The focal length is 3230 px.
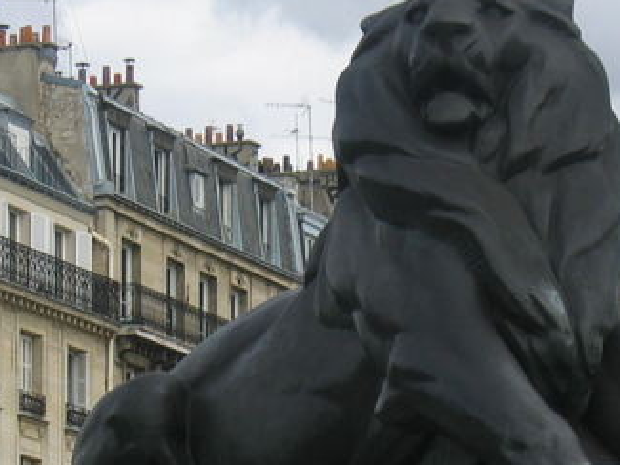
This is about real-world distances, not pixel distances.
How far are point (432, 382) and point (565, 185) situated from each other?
82 cm

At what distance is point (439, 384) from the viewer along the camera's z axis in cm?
1069

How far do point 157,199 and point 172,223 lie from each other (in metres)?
0.83

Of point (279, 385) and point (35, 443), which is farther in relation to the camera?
point (35, 443)

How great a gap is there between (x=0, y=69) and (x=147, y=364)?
25.5 feet

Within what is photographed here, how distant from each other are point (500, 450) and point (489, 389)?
0.72 ft

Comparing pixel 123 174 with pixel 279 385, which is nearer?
pixel 279 385

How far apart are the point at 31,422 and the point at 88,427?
58.6 meters

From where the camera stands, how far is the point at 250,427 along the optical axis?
38.7ft

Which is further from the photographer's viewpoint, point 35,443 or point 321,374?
point 35,443

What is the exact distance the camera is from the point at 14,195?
235ft

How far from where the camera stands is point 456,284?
422 inches

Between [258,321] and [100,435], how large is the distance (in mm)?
811

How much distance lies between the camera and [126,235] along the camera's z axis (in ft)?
251

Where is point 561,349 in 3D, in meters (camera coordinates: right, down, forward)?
(0.83, 0.39, 10.65)

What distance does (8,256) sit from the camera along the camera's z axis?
7058 cm

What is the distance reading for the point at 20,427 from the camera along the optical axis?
2776 inches

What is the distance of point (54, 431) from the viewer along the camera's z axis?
236 ft

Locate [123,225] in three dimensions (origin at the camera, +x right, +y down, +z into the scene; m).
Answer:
(-4.41, -0.16, 76.33)

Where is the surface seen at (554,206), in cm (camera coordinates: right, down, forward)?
(82, -9, 1088)

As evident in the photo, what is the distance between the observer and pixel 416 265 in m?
10.8
